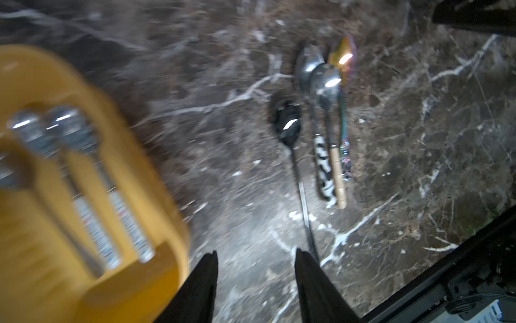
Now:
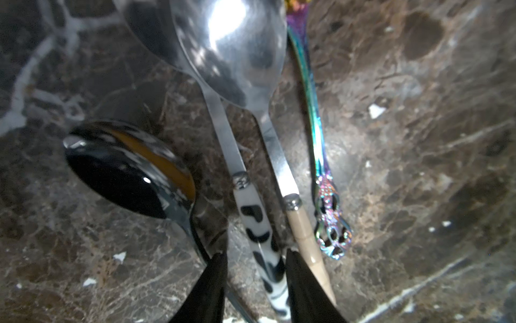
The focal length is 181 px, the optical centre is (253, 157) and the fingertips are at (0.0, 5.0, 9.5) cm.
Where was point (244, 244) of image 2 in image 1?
[312, 165]
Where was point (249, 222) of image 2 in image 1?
[319, 150]
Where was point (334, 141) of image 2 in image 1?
[348, 128]
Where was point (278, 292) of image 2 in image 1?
[328, 186]
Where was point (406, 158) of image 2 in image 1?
[372, 140]
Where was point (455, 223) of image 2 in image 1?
[392, 174]
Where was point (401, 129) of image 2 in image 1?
[369, 129]
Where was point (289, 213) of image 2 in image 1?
[331, 150]
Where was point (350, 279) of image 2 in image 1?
[351, 196]
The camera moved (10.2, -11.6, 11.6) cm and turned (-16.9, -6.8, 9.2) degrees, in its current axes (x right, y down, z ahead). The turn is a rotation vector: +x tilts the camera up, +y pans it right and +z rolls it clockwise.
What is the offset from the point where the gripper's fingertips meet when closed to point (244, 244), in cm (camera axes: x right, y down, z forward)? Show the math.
Same point in image 1: (312, 165)
Lens distortion: small
Corrected for the turn = (312, 165) rotated by (16.9, 6.8, -9.2) degrees = (336, 97)
Disparity in y = 97 - 244 = -147 px
Pixels from centre = 97 - 157 = -60 px
Depth = (focal length * move down - pixels from centre * move ahead) / disparity = (181 * (-11.6) - (-60) * 11.6) / (-147) = (-2099.6 - (-696)) / (-147) = -1403.6 / (-147) = 9.5 cm
Right of the camera: about -0.5 cm
Down from the camera: about 4.3 cm
Offset = (right, down, depth) - fingertips = (-0.5, 4.3, 9.5) - (0.0, 5.0, 9.5) = (-0.5, -0.7, 0.0) cm
Is that point where the fingertips would close? yes
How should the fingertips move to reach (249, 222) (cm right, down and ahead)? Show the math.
Same point in image 1: (319, 150)
Lens distortion: small
Corrected for the turn = (319, 150) rotated by (16.9, 6.8, -9.2) degrees = (343, 78)
Disparity in y = 78 - 222 = -144 px
Pixels from centre = 78 - 157 = -79 px
Depth = (focal length * move down - pixels from centre * move ahead) / disparity = (181 * (-11.6) - (-79) * 11.6) / (-144) = (-2099.6 - (-916.4)) / (-144) = -1183.2 / (-144) = 8.2 cm
Right of the camera = (x - centre x) * depth / focal length = (249 - 253) * 8.2 / 181 = -0.2 cm
Down from the camera = (y - centre y) * depth / focal length = (222 - 157) * 8.2 / 181 = 2.9 cm
Offset = (right, down, depth) - fingertips = (-0.2, 2.9, 8.2) - (0.0, 5.0, 9.5) = (-0.2, -2.1, -1.3) cm
Is that point where the fingertips would close? no
